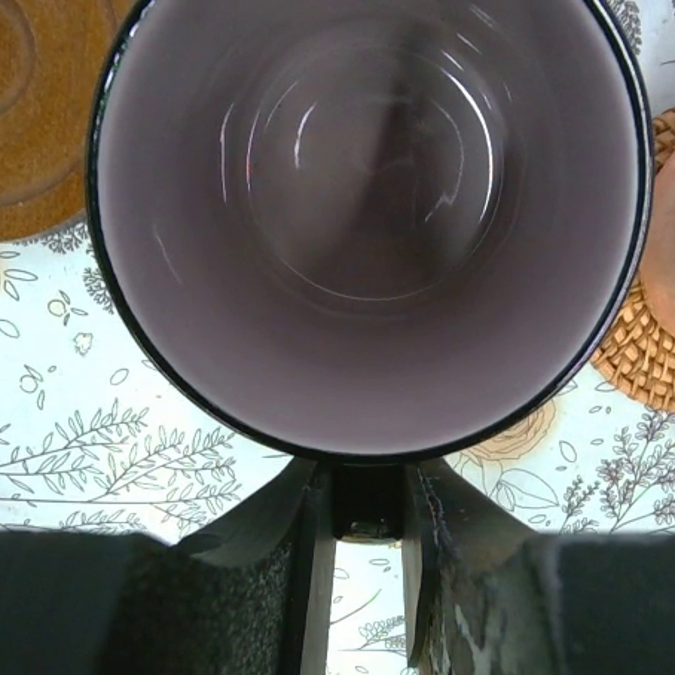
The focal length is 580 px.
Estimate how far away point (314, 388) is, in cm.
11.2
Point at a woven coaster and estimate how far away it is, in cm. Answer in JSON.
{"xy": [640, 357], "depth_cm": 20.1}
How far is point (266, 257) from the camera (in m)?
0.15
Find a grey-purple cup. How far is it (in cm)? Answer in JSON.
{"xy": [369, 208], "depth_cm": 16.7}
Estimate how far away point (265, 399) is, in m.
0.11
